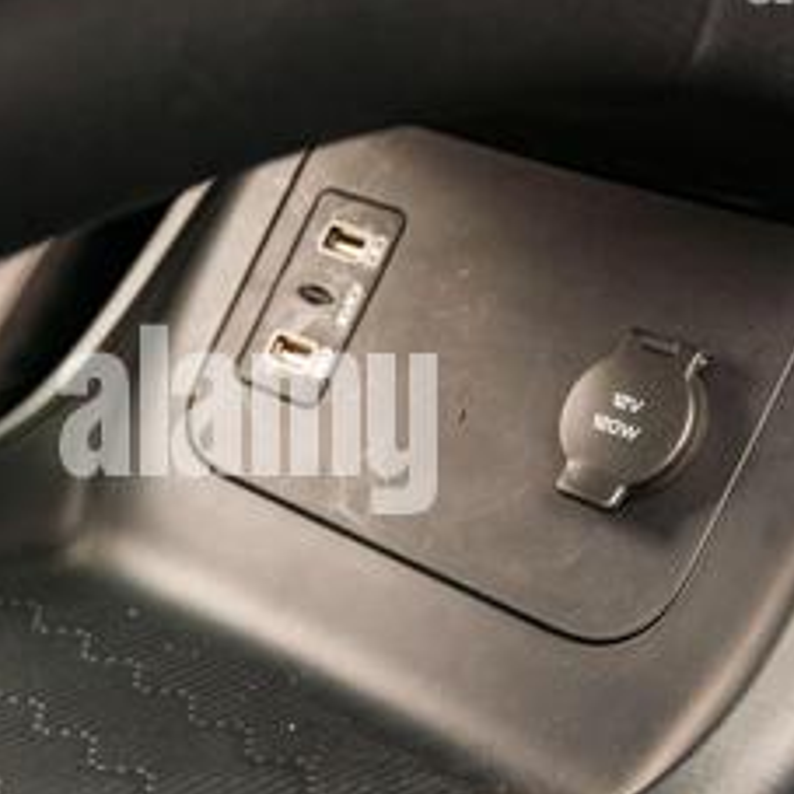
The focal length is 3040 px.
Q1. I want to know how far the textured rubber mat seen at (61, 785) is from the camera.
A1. 59.5 centimeters, roughly.

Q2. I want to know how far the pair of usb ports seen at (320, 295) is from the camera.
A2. 66.9 centimeters, roughly.

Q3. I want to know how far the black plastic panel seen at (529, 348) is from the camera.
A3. 62.8 centimeters, roughly.

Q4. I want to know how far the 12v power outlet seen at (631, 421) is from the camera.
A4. 60.6 centimeters, roughly.

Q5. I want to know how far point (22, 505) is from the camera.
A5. 67.2 centimeters, roughly.

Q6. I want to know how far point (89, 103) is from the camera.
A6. 46.4 centimeters, roughly.

